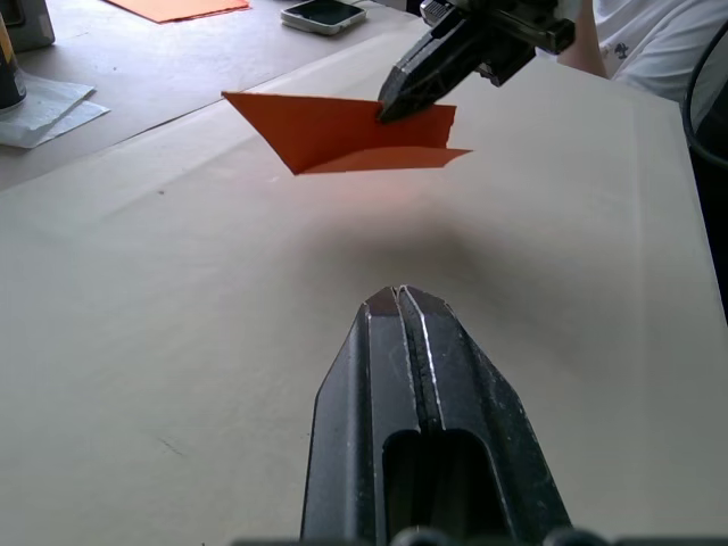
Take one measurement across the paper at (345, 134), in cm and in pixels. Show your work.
True size ~ 3.9 cm
Endpoints: (343, 170), (347, 99)
Apparent size = sqrt((347 - 343)**2 + (170 - 99)**2) = 71 px
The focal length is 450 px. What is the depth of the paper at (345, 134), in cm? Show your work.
Depth = focal length * true size / apparent size = 450 * 3.9 / 71 = 24.7 cm
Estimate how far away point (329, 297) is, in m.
0.23
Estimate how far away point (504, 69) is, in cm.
23.3
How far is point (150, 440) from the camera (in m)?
0.17
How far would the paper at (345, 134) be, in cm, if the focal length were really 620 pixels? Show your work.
Depth = focal length * true size / apparent size = 620 * 3.9 / 71 = 34.1 cm
